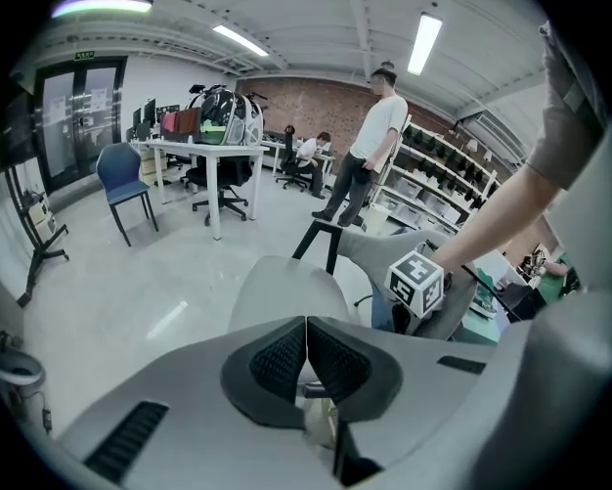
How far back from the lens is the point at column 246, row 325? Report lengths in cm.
About 35.4 cm
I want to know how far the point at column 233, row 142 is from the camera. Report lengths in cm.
About 85.5 cm
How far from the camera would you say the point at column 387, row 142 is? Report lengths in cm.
About 100.3 cm
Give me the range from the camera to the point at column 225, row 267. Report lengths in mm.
About 991 mm
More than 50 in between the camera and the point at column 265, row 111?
Yes
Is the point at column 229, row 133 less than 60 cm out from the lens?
No
